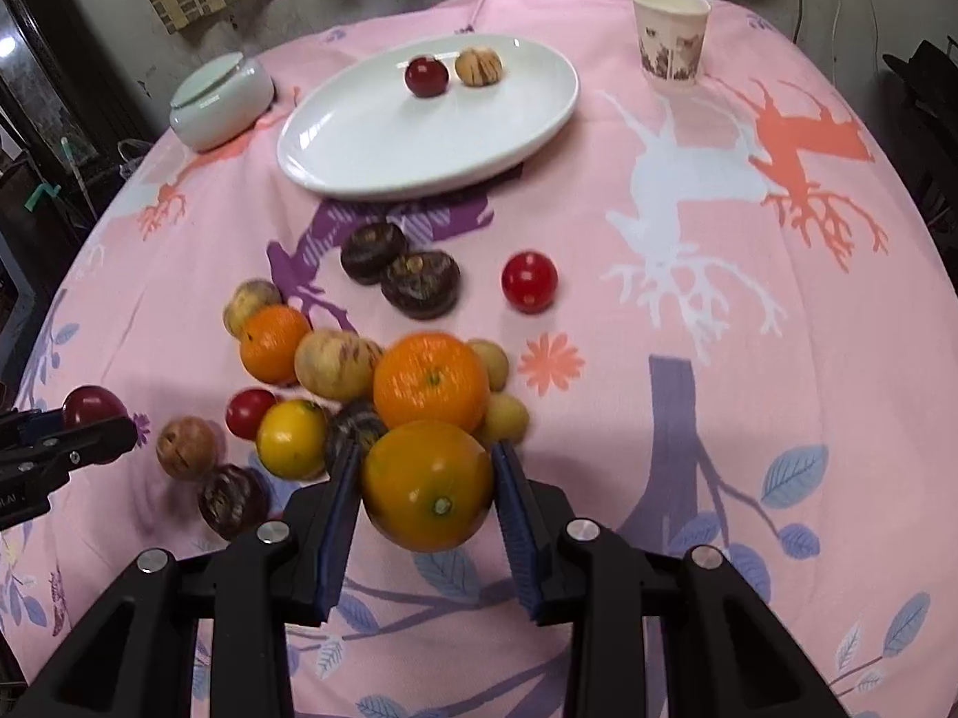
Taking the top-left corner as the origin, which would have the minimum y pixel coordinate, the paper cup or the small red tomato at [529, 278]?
the paper cup

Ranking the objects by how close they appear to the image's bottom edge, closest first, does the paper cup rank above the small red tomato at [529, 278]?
no

